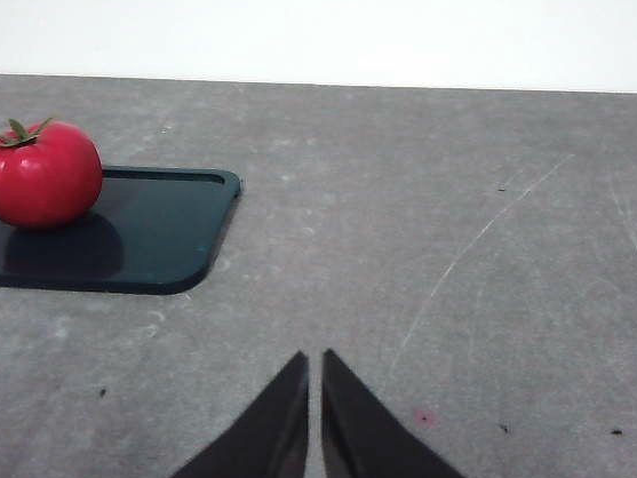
the tray @ (144, 234) or the spot at (483, 120) nearer camera: The tray @ (144, 234)
nearer to lens (the spot at (329, 138) / the spot at (252, 279)): The spot at (252, 279)
the spot at (307, 204) observed depth: 422 mm
more remote of the spot at (263, 212) and the spot at (29, 293): The spot at (263, 212)
estimated 3D distance, the tray @ (144, 234) to the spot at (483, 120): 402 mm
the spot at (574, 80) depth estimate: 671 mm
the spot at (252, 279) → the spot at (29, 293) length: 138 mm
